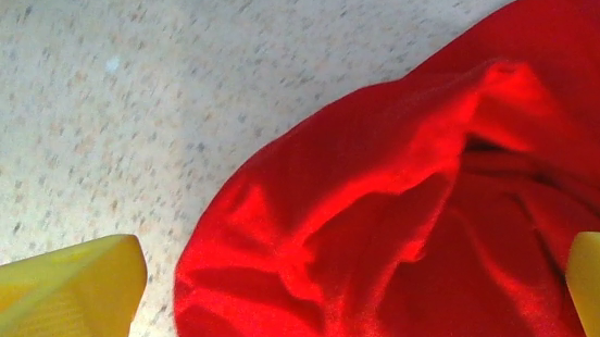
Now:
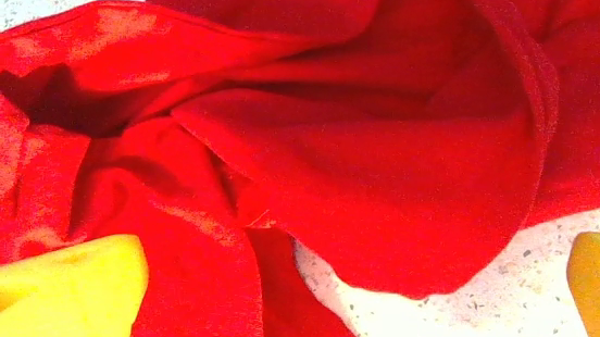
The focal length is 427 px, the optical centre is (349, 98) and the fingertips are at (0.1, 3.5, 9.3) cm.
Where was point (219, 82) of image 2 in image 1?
[546, 175]
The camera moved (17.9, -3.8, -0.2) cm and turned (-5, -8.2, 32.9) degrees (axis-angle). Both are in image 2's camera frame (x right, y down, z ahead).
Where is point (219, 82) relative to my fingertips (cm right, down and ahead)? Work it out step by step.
In image 1: (546, 175)
Lens distortion: small
With the camera's turn undone = (546, 175) rotated by (5, 8.2, -32.9) degrees = (624, -3)
Disparity in x = 624 − 219 = 405 px
Pixels from centre = 624 − 349 = 275 px
Depth = (focal length × move right − pixels from centre × move ahead) / disparity = (427 × 17.9 − 275 × (-0.2)) / 405 = (7643.3 − (-55)) / 405 = 7698.3 / 405 = 19.0 cm
Right of the camera = (x − centre x) × depth / focal length = (219 − 349) × 19.0 / 427 = -5.8 cm
Down from the camera = (y − centre y) × depth / focal length = (82 − 98) × 19.0 / 427 = -0.7 cm
From the fingertips = (right, down, depth) − fingertips = (-5.8, -0.7, 19.0) − (0.1, 3.5, 9.3) = (-5.9, -4.2, 9.7) cm
Between the fingers? no
